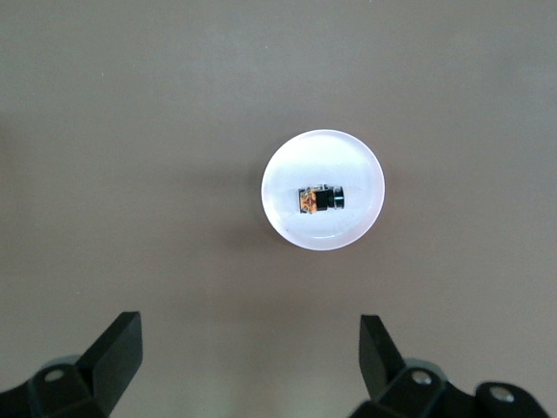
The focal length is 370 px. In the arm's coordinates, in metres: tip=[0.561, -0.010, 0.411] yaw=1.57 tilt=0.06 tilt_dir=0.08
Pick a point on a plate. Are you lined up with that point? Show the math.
Plate: at (322, 161)
Spot straight below the gripper: (267, 181)
Gap right in the picture ≈ 0.084 m
Gap up in the picture ≈ 0.029 m
Picture right, in the arm's axes = (cos(yaw), sin(yaw)) = (cos(1.57), sin(1.57)) = (0.001, 1.000)
Picture up, in the arm's axes = (-sin(yaw), cos(yaw)) = (-1.000, 0.001)
Move = gap right × picture right + gap up × picture up = 0.084 × (0.001, 1.000) + 0.029 × (-1.000, 0.001) = (-0.029, 0.084) m
Goal = tip + move = (0.561, -0.010) + (-0.029, 0.084) = (0.532, 0.074) m
Length of the move = √((-0.029)² + 0.084²) = 0.089 m
Lined up (within 0.02 m)? 0.089 ≥ 0.02, so no
